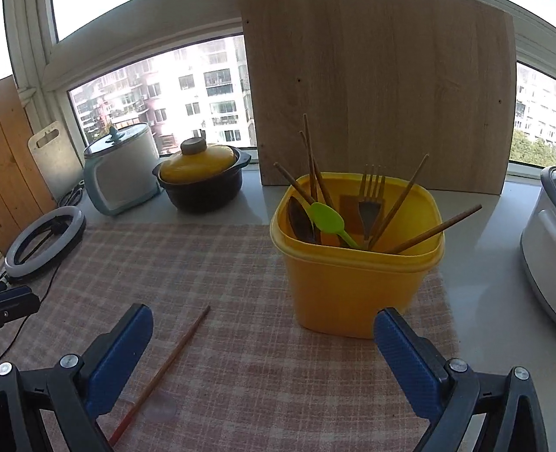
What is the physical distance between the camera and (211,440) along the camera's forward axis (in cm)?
18.9

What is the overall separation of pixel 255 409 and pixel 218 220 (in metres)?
0.32

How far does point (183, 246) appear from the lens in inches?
16.27

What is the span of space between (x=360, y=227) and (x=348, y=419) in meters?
0.20

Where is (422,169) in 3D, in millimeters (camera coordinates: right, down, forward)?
(286, -111, 463)

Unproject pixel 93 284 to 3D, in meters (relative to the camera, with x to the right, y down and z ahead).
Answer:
(-0.304, 0.097, 0.358)

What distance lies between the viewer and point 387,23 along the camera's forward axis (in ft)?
1.08

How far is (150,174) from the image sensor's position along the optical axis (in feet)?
1.73

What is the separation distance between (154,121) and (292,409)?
0.69 m

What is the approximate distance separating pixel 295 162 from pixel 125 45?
472mm

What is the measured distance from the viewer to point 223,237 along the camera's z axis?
421 mm

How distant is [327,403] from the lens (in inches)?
8.47

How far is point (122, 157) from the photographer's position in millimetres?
460

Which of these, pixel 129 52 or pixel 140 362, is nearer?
pixel 140 362

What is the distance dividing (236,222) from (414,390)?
0.41 metres

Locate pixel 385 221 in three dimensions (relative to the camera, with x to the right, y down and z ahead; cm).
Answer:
(10.6, -0.4, 24.8)

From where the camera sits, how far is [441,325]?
25.8 cm

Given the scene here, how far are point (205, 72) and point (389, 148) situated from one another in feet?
1.43

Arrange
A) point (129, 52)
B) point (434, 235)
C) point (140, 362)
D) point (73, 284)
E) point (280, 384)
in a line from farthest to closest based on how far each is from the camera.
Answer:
point (129, 52) > point (73, 284) > point (140, 362) > point (280, 384) > point (434, 235)

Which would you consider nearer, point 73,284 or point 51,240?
point 73,284

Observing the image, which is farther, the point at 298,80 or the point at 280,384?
the point at 298,80

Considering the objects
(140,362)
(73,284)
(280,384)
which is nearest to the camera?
(280,384)

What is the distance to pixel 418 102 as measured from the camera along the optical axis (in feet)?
1.30
